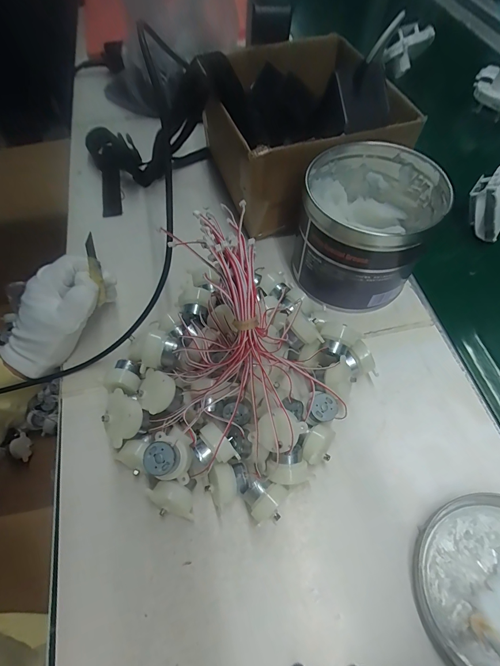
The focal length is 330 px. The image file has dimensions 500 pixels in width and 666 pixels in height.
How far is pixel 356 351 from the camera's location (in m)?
0.305

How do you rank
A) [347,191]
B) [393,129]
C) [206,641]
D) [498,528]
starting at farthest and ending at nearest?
[347,191]
[393,129]
[498,528]
[206,641]

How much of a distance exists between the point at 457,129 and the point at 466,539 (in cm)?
67.0

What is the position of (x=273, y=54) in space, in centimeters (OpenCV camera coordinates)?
(2.9, -33.3, 44.6)

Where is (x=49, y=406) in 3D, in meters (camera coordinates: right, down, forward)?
(-0.323, 0.122, 0.511)

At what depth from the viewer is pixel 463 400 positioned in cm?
30.2

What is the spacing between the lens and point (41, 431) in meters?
0.498

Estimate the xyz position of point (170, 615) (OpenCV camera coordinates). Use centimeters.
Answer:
(-5.7, 20.2, 20.9)

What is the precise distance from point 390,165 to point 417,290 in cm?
13.2

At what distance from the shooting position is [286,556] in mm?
233

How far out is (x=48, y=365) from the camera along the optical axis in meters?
0.304

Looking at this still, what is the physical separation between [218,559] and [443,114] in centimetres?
81.5

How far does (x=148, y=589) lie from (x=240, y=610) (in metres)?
0.069

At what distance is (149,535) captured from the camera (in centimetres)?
23.9

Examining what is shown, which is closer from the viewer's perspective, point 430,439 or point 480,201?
point 430,439

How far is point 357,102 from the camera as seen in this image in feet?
1.122

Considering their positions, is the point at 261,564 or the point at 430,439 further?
the point at 430,439

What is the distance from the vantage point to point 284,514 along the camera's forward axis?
0.249 m

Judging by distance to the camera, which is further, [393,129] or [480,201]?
[480,201]

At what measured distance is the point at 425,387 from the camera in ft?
1.014

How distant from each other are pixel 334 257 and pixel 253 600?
28.9 centimetres

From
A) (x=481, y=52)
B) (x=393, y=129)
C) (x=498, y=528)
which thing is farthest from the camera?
(x=481, y=52)

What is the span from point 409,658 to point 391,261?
0.303 metres
